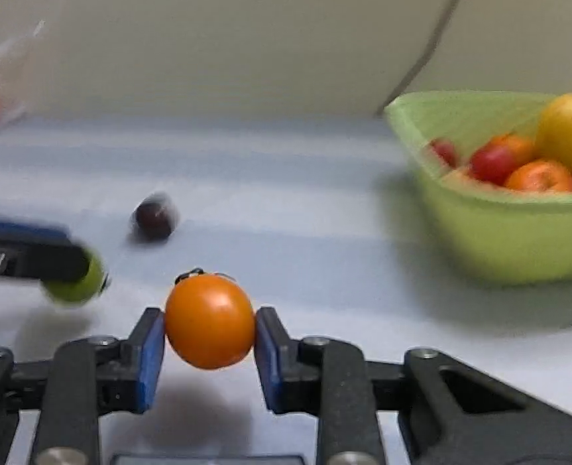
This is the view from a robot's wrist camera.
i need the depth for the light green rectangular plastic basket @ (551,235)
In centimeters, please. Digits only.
19
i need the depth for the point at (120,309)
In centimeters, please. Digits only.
22
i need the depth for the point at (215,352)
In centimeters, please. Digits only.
13
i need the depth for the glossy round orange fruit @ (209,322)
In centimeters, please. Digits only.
13
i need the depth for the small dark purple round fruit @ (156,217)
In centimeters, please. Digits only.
27
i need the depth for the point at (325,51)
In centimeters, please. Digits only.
46
